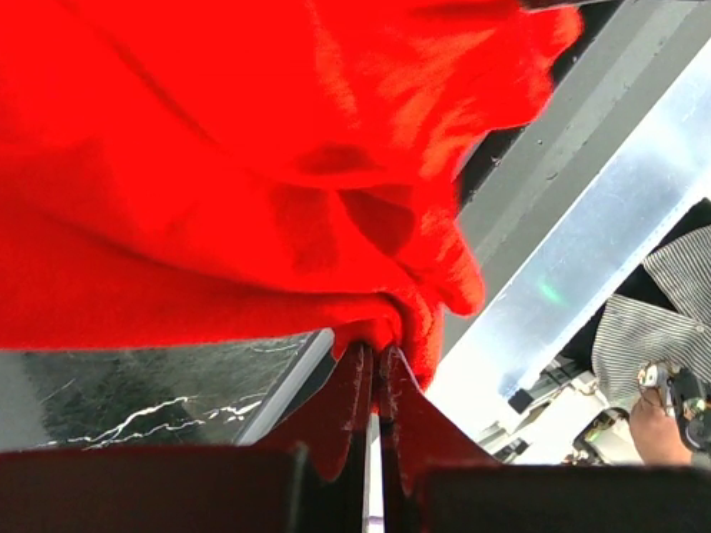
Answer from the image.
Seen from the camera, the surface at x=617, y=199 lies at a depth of 41 centimeters.
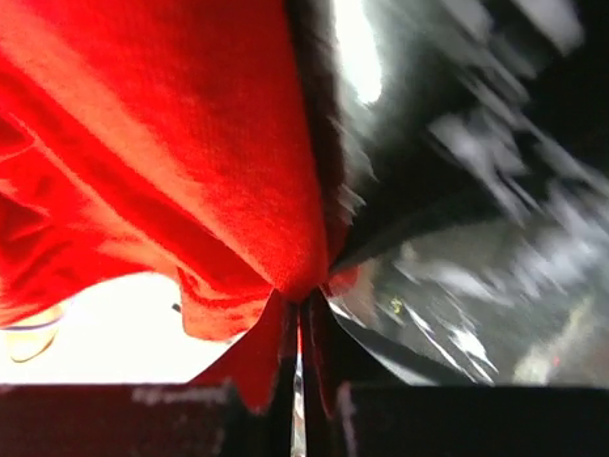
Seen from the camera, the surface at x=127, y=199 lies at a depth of 12 centimeters.
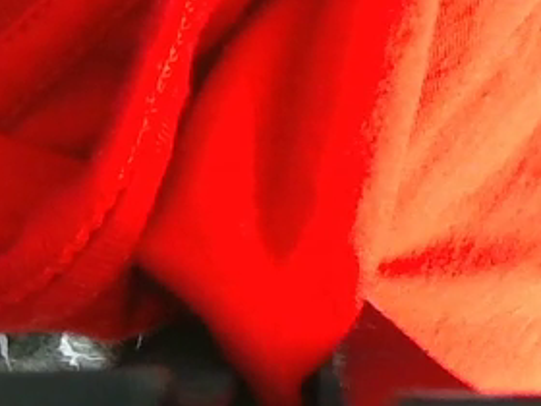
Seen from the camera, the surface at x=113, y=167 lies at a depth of 9 centimeters.
